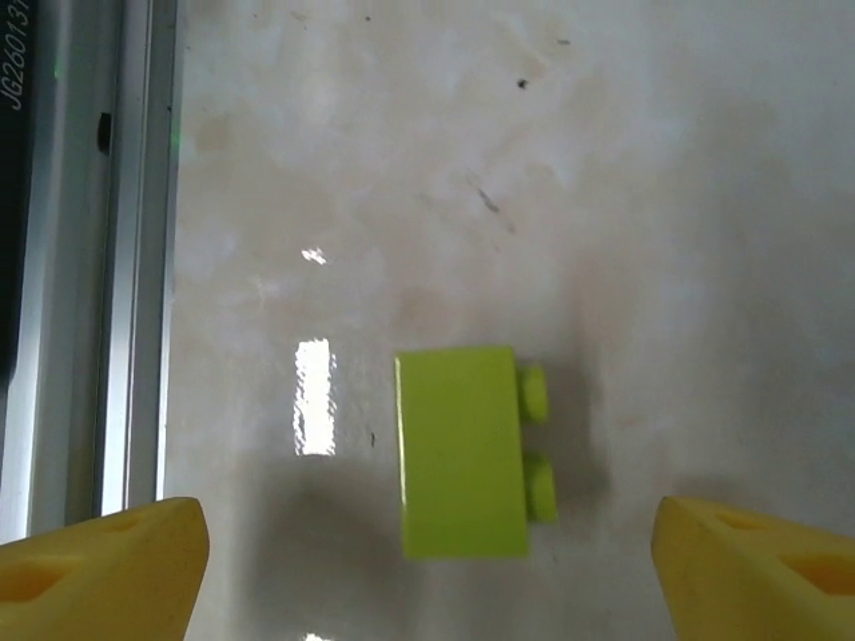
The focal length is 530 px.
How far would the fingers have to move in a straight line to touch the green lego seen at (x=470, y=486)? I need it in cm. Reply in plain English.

Right now, the green lego seen at (x=470, y=486) is 1.8 centimetres from the gripper tips.

